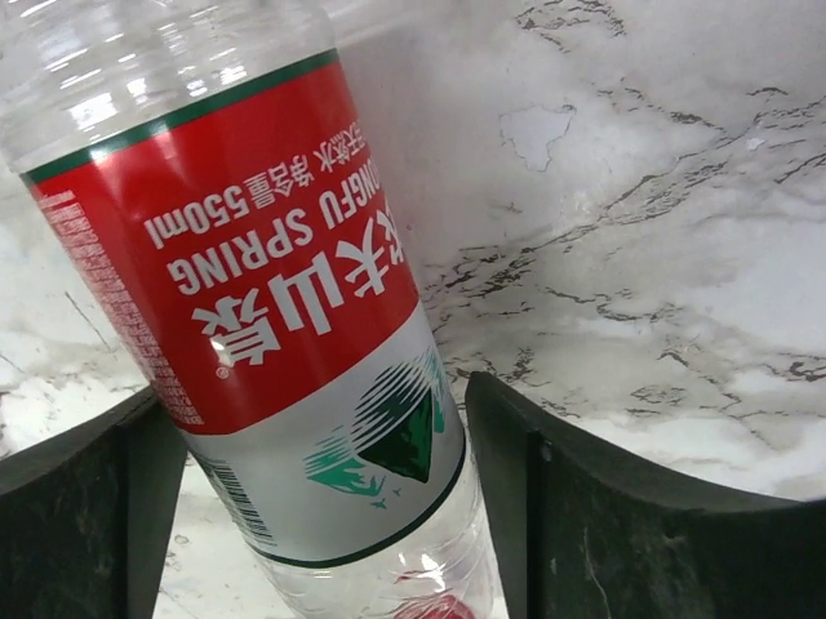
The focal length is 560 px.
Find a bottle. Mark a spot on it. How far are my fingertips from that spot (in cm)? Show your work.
Where the fingertips would meet: pixel (328, 382), depth ~ 14.9 cm
Bottle: pixel (165, 106), depth ~ 8.5 cm
Forward = object depth - fingertip depth = 8.5 - 14.9 = -6.4 cm
Right of the fingertips ~ -2.2 cm
Down from the fingertips ~ -5.0 cm
Total distance = sqrt(forward**2 + right**2 + down**2) = sqrt((-6.4)**2 + (-2.2)**2 + (-5.0)**2) = 8.4 cm
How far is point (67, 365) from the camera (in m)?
0.18
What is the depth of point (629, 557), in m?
0.06
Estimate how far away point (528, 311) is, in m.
0.15
